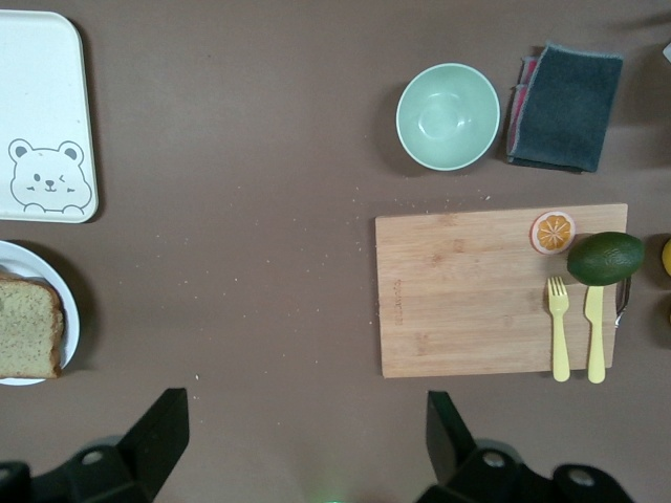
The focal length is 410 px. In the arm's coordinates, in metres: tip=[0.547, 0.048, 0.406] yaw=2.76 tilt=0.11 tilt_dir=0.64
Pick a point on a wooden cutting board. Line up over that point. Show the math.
Wooden cutting board: pixel (462, 277)
Going straight down, the gripper lands at: (344, 235)
Offset right in the picture ≈ 0.162 m
Offset up in the picture ≈ -0.056 m
Picture right, in the arm's axes = (cos(yaw), sin(yaw)) = (cos(2.76), sin(2.76)) = (-0.928, 0.372)
Picture up, in the arm's axes = (-sin(yaw), cos(yaw)) = (-0.372, -0.928)
Move = offset right * picture right + offset up * picture up = 0.162 * (-0.928, 0.372) + (-0.056) * (-0.372, -0.928) = (-0.130, 0.112) m
Goal = tip + move = (0.547, 0.048) + (-0.130, 0.112) = (0.417, 0.160) m
Length of the move = sqrt((-0.130)^2 + 0.112^2) = 0.172 m
Lined up before moving (within 0.02 m)? 0.172 >= 0.02, so no
